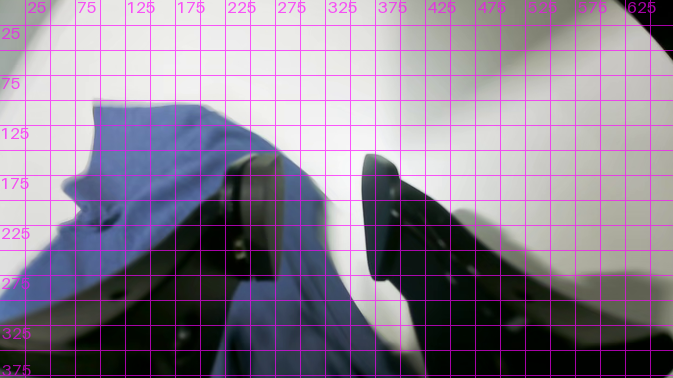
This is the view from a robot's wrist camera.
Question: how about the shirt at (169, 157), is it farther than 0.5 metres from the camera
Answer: No.

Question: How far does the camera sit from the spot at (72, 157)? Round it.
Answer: 0.42 metres.

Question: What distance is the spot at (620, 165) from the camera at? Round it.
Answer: 0.17 metres.

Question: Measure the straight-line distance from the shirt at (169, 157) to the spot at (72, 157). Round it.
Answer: 0.21 metres.

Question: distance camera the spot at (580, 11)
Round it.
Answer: 0.19 metres.

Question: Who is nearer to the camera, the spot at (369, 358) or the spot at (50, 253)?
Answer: The spot at (369, 358).

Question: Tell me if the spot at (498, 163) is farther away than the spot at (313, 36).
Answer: No.

